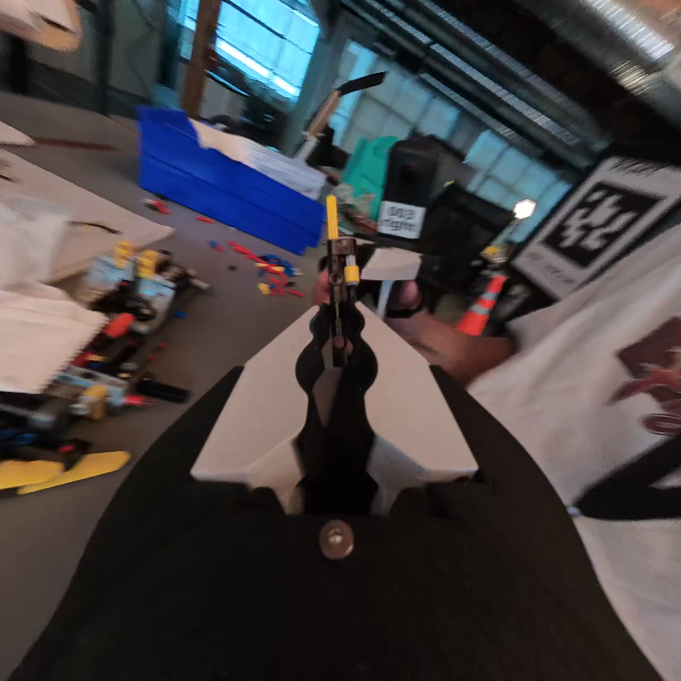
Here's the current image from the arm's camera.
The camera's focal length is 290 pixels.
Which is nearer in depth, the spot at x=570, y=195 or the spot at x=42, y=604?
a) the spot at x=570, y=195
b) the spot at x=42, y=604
b)
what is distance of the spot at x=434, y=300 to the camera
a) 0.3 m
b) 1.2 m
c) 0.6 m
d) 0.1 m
b)
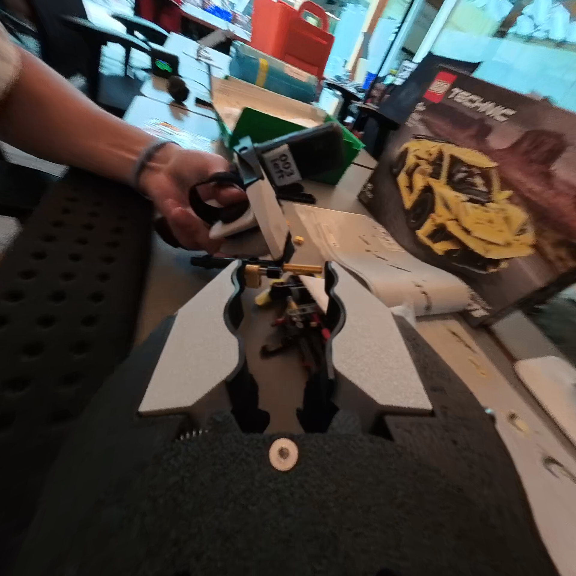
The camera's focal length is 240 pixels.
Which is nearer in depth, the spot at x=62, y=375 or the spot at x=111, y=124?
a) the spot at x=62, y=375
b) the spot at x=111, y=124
a)
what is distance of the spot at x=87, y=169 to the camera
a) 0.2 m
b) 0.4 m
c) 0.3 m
c)
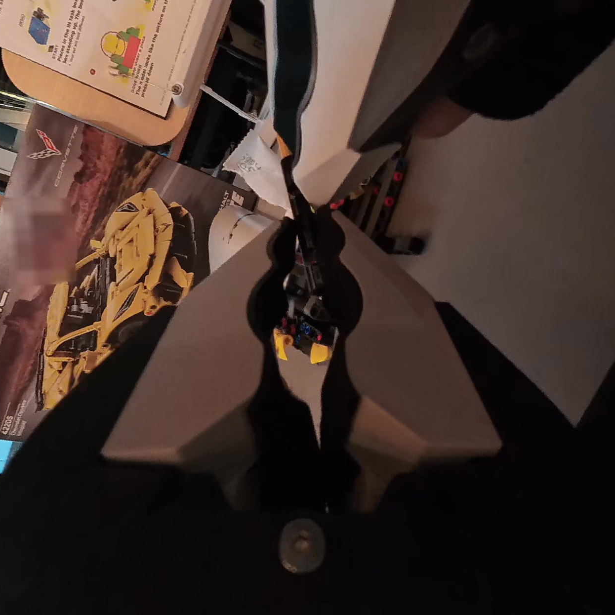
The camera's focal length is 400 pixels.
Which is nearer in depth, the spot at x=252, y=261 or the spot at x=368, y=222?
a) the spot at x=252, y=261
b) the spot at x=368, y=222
a)
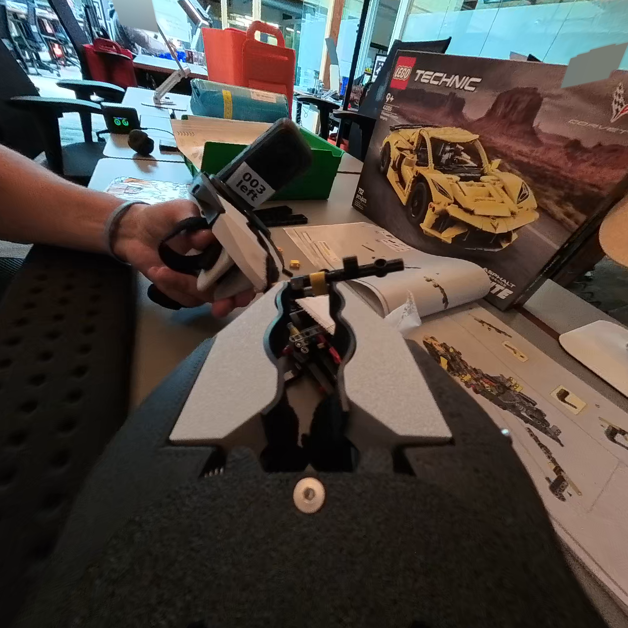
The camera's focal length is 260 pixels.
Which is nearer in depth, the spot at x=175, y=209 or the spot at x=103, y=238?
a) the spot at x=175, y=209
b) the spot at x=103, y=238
a)
